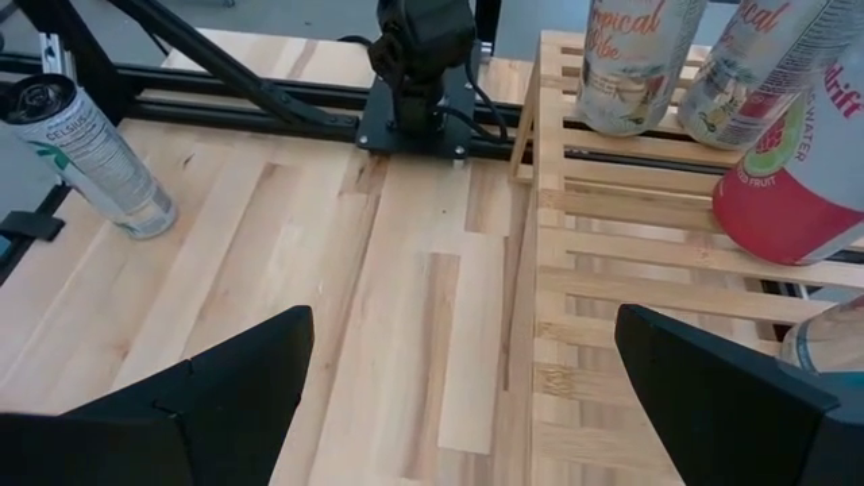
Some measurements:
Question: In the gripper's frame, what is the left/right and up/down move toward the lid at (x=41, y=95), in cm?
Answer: Left 30.2 cm; up 4.7 cm

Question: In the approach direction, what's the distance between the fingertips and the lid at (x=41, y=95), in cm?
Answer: 24.6 cm

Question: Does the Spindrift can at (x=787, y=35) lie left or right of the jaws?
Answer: Right

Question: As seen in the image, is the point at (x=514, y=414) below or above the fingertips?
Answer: Below

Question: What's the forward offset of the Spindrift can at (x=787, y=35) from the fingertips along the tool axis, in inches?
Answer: 5.8 in

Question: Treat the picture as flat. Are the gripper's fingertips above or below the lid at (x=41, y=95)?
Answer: Below

